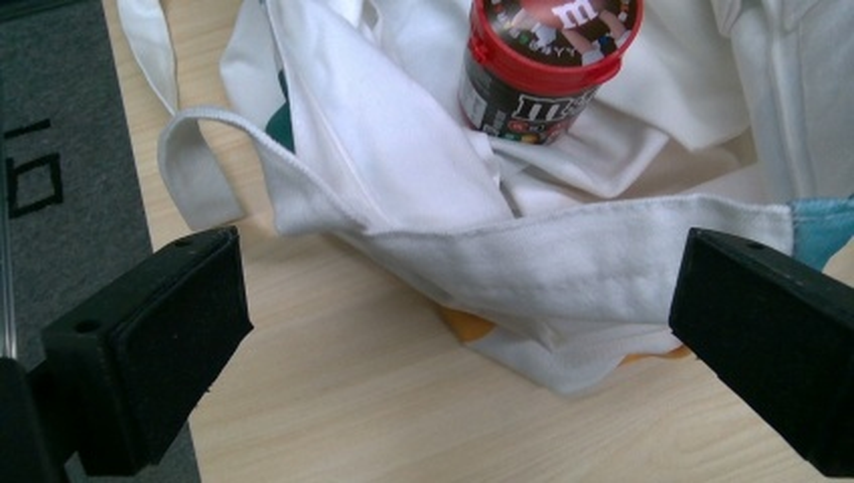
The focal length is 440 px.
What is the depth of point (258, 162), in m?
0.240
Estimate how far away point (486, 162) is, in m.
0.181
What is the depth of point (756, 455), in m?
0.197
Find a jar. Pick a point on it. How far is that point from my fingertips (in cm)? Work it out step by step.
Where the fingertips would meet: pixel (466, 249), depth ≈ 11.2 cm
Jar: pixel (544, 63), depth ≈ 16.0 cm
Ahead = object depth - fingertip depth = 16.0 - 11.2 = 4.8 cm
Right of the fingertips ≈ 3.3 cm
Down from the fingertips ≈ -6.8 cm
Straight-line distance = √(ahead² + right² + down²) = √(4.8² + 3.3² + (-6.8)²) = 9.0 cm
